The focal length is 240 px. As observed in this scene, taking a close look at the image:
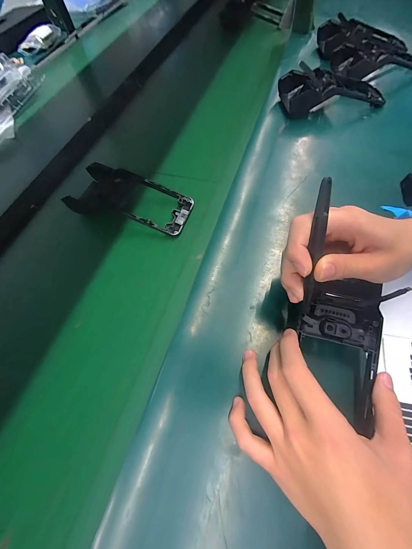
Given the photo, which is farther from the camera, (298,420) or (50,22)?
(50,22)

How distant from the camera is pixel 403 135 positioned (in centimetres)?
40.8

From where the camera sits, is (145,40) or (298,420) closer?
(298,420)

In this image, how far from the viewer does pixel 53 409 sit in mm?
265

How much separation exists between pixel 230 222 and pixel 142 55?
1651mm

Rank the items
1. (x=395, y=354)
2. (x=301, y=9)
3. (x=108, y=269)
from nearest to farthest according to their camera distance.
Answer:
1. (x=395, y=354)
2. (x=108, y=269)
3. (x=301, y=9)

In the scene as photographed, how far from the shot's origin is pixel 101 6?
0.81m

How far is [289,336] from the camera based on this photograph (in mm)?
218

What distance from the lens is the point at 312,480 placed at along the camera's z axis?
0.17 metres

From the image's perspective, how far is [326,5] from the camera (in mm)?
666

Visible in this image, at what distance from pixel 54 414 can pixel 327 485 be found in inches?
10.47

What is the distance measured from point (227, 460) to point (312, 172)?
38.6 centimetres

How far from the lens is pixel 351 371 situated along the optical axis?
0.25 metres

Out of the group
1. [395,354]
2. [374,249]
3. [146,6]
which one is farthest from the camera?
[146,6]

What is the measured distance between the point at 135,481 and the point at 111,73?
2017 mm

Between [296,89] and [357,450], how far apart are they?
0.55 meters

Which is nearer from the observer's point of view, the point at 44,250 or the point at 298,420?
the point at 298,420

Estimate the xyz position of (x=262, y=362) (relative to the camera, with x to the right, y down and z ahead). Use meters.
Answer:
(0.058, 0.091, 0.247)

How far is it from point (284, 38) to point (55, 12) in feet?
2.19

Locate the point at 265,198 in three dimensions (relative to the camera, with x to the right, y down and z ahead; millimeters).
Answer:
(87, -110, 351)

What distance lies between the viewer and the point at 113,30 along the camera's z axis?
2.711ft

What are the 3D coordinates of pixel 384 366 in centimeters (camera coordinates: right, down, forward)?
(17.6, 9.1, 23.9)

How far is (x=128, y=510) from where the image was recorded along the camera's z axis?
19.6cm
